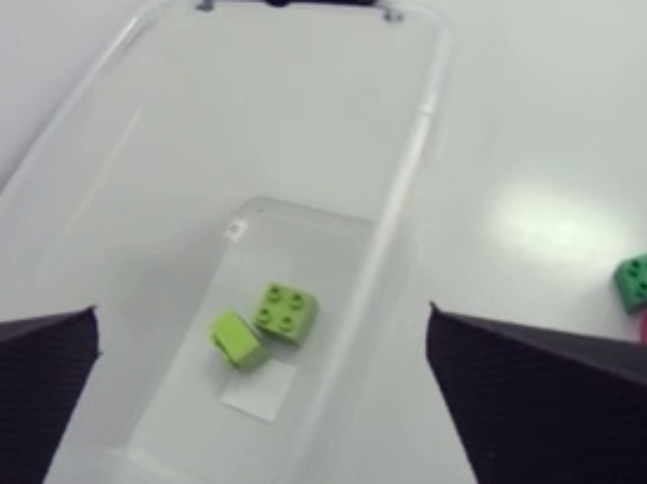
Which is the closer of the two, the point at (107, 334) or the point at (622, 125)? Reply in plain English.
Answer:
Closer: the point at (107, 334)
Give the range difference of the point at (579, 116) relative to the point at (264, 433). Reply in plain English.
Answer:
The point at (579, 116) is farther by 6.9 cm.
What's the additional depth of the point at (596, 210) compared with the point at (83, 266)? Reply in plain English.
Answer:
That's about 8.1 cm.
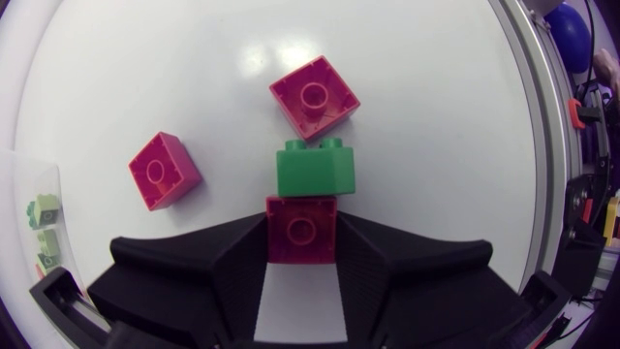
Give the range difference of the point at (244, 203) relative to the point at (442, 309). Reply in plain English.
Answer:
The point at (244, 203) is farther by 8.7 cm.
